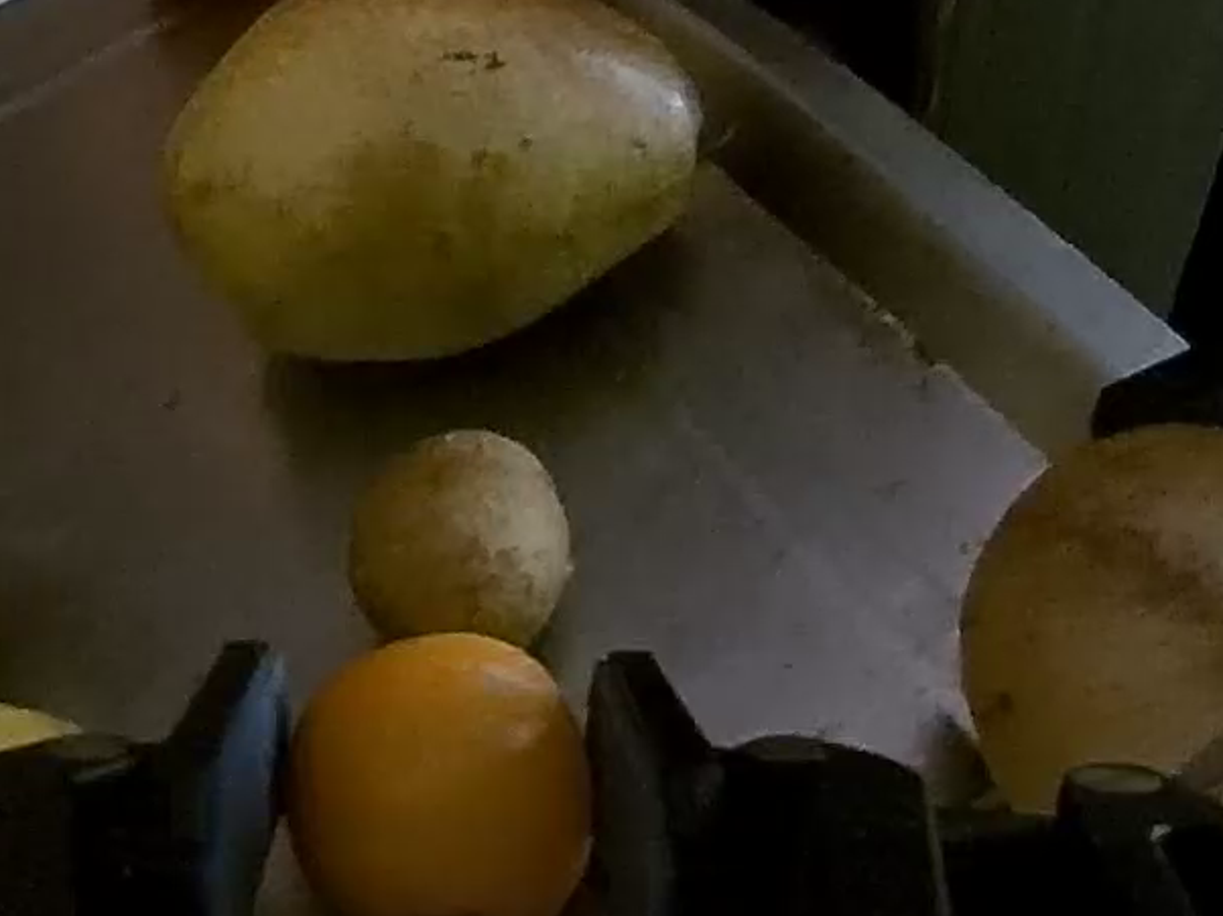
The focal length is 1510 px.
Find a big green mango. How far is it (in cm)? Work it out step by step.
Pixel: (427, 157)
Opposite edges: (168, 195), (697, 133)
Size in pixels = sqrt((697 - 168)**2 + (195 - 133)**2) = 533 px
Actual size ~ 7.2 cm
Depth = focal length * actual size / size in pixels = 1510 * 7.2 / 533 = 20.4 cm
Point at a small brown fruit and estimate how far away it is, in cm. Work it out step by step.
Pixel: (462, 535)
Opposite edges: (353, 528), (571, 546)
Size in pixels = sqrt((571 - 353)**2 + (546 - 528)**2) = 219 px
Actual size ~ 2.7 cm
Depth = focal length * actual size / size in pixels = 1510 * 2.7 / 219 = 18.6 cm
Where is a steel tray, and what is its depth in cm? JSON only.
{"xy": [821, 342], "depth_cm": 21.4}
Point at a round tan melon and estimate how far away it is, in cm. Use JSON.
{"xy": [1189, 622], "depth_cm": 13.0}
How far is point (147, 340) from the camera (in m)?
0.23
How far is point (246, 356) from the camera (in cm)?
23.1
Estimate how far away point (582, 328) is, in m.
0.22
